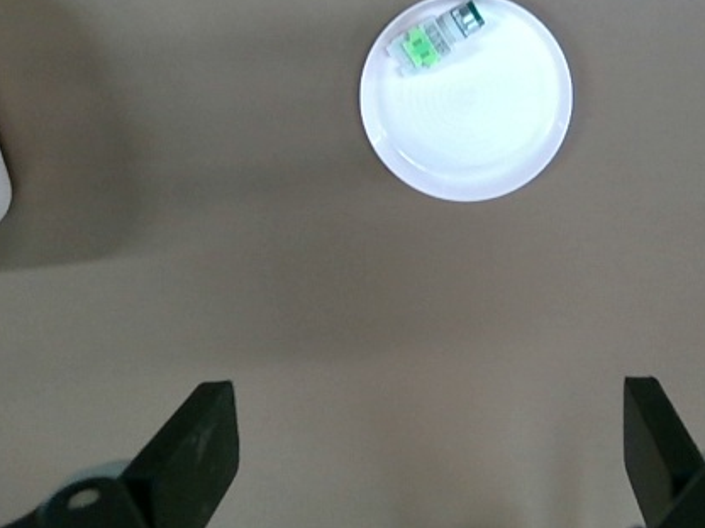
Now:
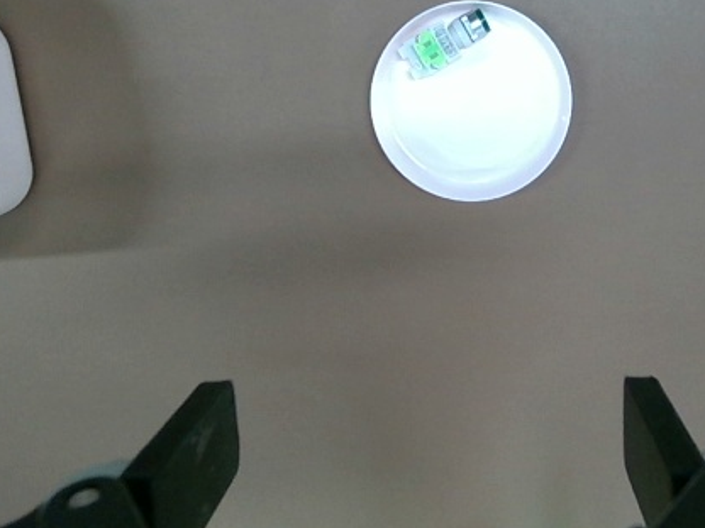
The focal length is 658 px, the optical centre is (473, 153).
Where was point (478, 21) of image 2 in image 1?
[471, 14]
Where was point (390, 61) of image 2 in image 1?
[378, 60]
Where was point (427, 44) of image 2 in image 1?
[417, 43]
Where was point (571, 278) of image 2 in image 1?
[574, 271]
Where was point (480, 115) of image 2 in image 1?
[476, 112]
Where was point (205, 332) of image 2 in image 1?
[205, 336]
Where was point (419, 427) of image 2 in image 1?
[425, 417]
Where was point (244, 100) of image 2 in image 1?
[226, 104]
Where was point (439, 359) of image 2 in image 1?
[443, 353]
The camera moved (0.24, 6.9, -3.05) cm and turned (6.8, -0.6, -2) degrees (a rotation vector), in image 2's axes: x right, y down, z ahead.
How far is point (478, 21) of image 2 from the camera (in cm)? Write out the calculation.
In image 1: (471, 14)
Lens distortion: small
With the camera's turn undone = (471, 14) rotated by (-6.8, 0.6, 2) degrees = (481, 94)
Disparity in y = 94 - 21 = 73 px
Pixels from centre = 94 - 153 = -59 px
Depth = (focal length * move down - pixels from centre * move ahead) / disparity = (658 * 6.9 - (-59) * (-3.05)) / 73 = (4540.2 - 179.95) / 73 = 4360.25 / 73 = 59.7 cm
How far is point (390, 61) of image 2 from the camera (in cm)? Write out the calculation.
In image 1: (378, 60)
Lens distortion: small
With the camera's turn undone = (378, 60) rotated by (-6.8, 0.6, 2) degrees = (388, 136)
Disparity in y = 136 - 61 = 75 px
Pixels from centre = 136 - 153 = -17 px
Depth = (focal length * move down - pixels from centre * move ahead) / disparity = (658 * 6.9 - (-17) * (-3.05)) / 75 = (4540.2 - 51.85) / 75 = 4488.35 / 75 = 59.8 cm
